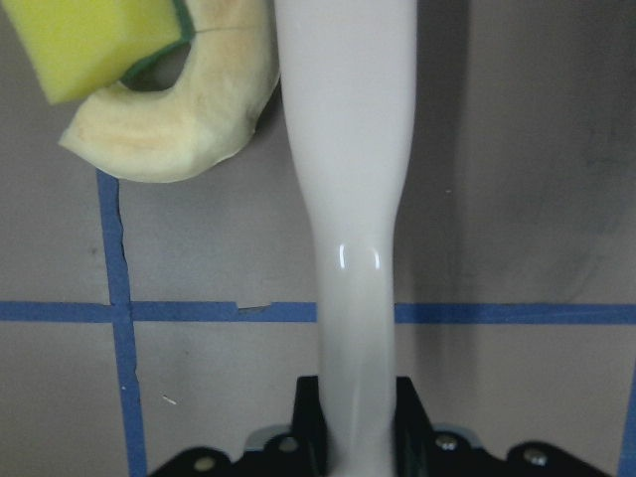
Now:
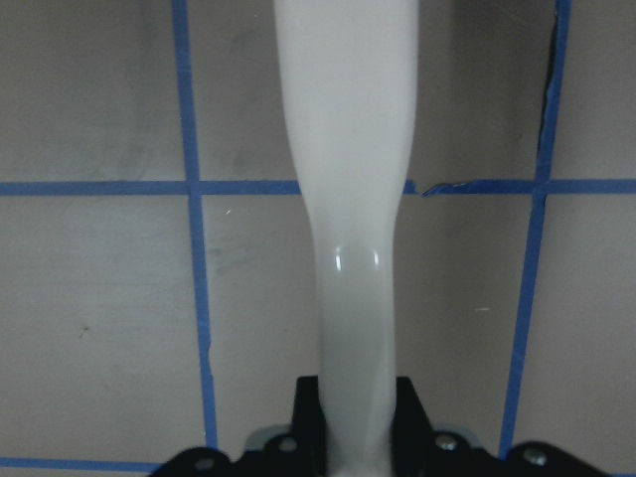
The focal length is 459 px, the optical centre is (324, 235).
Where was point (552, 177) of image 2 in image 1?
out of view
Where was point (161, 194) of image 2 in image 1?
[609, 320]
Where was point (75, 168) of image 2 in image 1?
[479, 281]
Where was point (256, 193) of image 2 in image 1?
out of view
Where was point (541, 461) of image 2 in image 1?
on the gripper
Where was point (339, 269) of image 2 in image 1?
moved
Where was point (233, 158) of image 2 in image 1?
out of view
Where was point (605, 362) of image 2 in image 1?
out of view
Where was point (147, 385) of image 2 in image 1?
out of view
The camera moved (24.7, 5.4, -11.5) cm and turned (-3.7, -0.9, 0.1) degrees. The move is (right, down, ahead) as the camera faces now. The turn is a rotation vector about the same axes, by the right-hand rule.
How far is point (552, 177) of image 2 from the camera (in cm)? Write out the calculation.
Match in image 1: out of view, so can't triangulate
Estimated depth ≈ 30.5 cm
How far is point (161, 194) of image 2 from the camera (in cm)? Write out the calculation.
Match in image 1: (609, 320)
Lens distortion: small
With the camera's turn undone = (609, 320) rotated by (3.7, 0.9, -0.1) degrees = (616, 290)
Shift in x = 616 − 161 = 455 px
Pixels from centre = 616 − 324 = 292 px
Depth = (focal length × move right − pixels from centre × move ahead) ÷ shift = (459 × 24.7 − 292 × (-11.5)) ÷ 455 = (11337.3 − (-3358)) ÷ 455 = 14695.3 ÷ 455 = 32.3 cm
